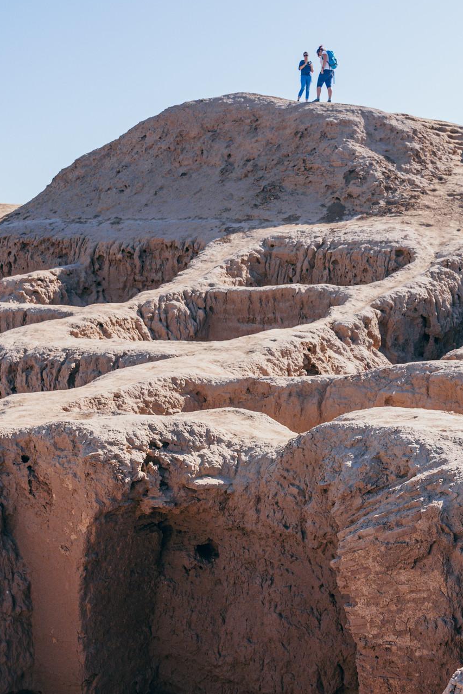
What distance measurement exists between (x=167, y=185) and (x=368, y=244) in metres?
5.70

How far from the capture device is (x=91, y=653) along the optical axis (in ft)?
17.2

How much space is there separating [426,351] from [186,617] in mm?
6120

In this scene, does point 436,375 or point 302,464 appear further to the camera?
point 436,375

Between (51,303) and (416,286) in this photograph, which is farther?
(51,303)

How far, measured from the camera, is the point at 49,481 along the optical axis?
5.39 meters

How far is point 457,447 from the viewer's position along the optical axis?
171 inches

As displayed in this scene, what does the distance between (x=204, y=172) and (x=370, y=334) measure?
7.84m

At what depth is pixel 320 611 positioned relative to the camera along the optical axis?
5.15m

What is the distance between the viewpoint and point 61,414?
6.26m

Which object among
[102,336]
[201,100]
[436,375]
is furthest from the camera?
[201,100]

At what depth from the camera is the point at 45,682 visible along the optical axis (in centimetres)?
541

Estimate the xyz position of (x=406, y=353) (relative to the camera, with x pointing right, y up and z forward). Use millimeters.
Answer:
(2116, -80, 10450)

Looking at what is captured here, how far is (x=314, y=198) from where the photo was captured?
49.7 feet

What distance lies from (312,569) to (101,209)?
13358 millimetres

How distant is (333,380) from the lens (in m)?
7.62

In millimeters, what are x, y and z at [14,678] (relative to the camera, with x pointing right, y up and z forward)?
(-1363, -2080, 5376)

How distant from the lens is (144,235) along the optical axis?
1570 centimetres

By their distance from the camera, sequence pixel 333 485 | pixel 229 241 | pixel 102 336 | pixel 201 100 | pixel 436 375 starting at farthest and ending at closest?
pixel 201 100 > pixel 229 241 > pixel 102 336 > pixel 436 375 > pixel 333 485

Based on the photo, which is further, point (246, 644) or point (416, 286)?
point (416, 286)

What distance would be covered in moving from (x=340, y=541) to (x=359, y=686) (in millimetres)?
940

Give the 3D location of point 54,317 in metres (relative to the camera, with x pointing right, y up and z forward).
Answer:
(-2.41, 0.39, 12.11)

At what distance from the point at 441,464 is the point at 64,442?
2352 mm
